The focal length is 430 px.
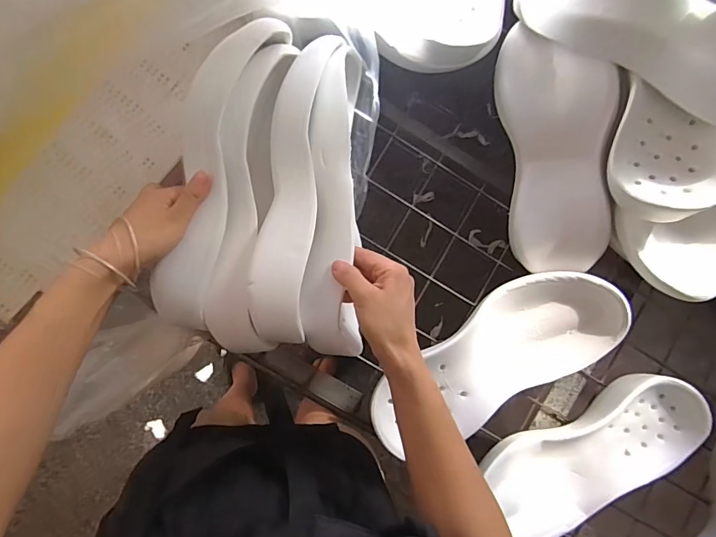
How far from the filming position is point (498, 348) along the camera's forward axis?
0.51 metres

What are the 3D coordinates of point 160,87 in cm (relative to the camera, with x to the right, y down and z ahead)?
(-22.1, -20.2, 47.8)

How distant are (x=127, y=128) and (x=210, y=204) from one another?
16.8cm

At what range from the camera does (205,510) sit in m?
0.40

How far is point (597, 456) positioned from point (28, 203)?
71.8 cm

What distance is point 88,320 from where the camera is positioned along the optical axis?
0.33 m

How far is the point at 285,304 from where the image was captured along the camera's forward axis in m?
0.39

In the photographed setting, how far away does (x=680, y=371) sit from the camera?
0.58 meters

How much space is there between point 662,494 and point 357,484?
0.45 meters

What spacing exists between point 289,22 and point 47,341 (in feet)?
1.17

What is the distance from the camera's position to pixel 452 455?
356mm

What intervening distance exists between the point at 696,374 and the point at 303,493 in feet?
1.81

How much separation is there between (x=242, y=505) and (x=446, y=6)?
563 millimetres

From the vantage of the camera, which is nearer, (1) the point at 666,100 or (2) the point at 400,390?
(2) the point at 400,390

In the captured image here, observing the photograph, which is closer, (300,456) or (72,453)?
(300,456)

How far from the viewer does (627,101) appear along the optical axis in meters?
0.45

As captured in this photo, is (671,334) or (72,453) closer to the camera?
(671,334)

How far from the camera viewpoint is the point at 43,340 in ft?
1.00

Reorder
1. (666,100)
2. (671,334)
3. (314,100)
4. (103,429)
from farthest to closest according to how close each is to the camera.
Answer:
(103,429)
(671,334)
(666,100)
(314,100)

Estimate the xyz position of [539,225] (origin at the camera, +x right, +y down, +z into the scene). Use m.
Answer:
(0.208, -0.049, 0.491)

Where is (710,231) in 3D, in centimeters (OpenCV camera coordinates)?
(39.5, -4.2, 47.9)

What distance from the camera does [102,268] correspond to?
337 millimetres

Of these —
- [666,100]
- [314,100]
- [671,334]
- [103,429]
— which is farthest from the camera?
[103,429]
